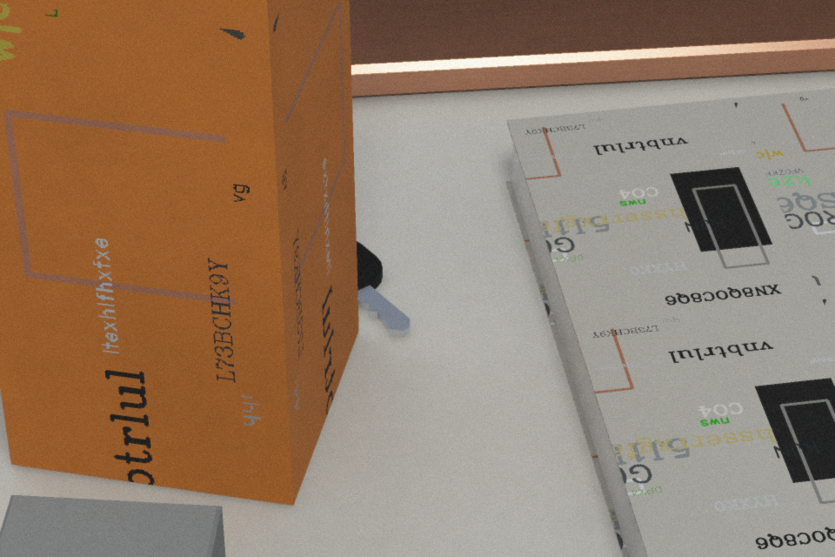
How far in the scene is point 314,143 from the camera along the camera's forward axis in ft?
2.05

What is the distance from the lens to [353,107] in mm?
794

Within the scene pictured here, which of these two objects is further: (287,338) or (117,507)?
(287,338)

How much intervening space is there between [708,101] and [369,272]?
0.11m

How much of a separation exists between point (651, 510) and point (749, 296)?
3.45 inches

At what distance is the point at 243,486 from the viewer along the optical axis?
2.141 feet

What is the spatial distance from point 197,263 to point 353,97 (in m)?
0.20

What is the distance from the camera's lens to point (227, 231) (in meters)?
0.60

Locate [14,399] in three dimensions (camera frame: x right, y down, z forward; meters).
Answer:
(-0.101, 0.030, 0.651)

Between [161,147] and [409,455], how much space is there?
122mm

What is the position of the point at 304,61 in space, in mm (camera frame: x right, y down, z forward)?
(-26, -51, 603)

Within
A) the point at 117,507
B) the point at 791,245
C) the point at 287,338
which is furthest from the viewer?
the point at 791,245

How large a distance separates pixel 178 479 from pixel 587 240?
131 mm

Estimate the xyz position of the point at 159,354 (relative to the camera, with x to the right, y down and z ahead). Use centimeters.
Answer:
(-6.3, 1.9, 63.1)

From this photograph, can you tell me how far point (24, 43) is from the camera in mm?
582

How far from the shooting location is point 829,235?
2.306 ft

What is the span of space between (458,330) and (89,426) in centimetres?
11.2

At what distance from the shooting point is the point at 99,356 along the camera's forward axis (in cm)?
63.6

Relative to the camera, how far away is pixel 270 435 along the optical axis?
640mm

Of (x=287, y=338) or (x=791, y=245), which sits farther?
(x=791, y=245)

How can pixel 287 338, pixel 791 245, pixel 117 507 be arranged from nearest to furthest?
pixel 117 507 < pixel 287 338 < pixel 791 245

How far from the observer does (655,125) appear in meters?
0.74
